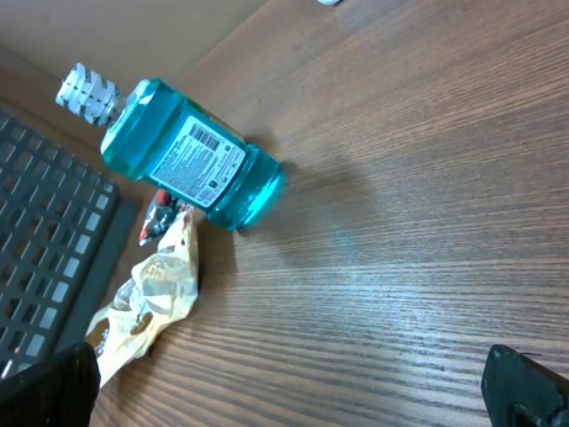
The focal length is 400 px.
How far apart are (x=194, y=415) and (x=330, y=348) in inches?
5.21

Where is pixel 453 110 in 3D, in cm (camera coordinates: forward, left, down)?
(23.9, -10.2, -6.2)

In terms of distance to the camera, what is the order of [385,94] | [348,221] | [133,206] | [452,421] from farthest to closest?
[133,206]
[385,94]
[348,221]
[452,421]

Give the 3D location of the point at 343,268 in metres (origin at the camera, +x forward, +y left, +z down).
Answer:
(0.248, -0.037, 0.034)

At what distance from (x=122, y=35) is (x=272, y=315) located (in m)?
0.737

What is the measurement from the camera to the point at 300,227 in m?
0.300

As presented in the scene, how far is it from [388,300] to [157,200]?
1.039 ft

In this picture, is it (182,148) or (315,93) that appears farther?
(315,93)

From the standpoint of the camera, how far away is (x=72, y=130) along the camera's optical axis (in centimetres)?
97.9

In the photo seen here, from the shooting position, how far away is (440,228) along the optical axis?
209 millimetres

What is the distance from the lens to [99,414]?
40.7cm

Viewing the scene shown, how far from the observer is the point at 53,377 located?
7.8 centimetres

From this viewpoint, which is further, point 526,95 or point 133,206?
point 133,206

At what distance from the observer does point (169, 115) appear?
297mm

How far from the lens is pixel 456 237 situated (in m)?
0.200

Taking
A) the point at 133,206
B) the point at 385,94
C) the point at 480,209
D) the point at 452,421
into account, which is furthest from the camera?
the point at 133,206

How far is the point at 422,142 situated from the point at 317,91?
0.516 ft

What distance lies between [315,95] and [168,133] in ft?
0.483

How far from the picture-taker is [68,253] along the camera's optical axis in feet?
1.839

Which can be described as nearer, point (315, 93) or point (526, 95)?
point (526, 95)

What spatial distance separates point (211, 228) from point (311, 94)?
16.6cm

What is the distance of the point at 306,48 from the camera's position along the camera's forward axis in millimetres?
439

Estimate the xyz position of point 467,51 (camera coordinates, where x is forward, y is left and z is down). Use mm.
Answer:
(254, -118, -104)
